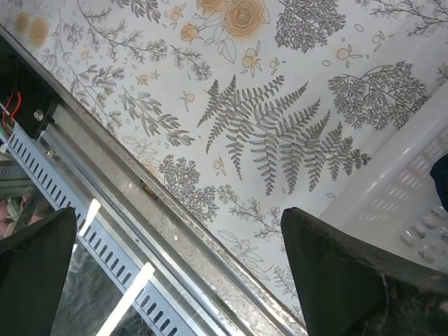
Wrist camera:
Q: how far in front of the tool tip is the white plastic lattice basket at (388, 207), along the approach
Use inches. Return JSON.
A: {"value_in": 1.7}
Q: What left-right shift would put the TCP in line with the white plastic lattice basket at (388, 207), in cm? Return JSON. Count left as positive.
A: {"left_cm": -13.0}
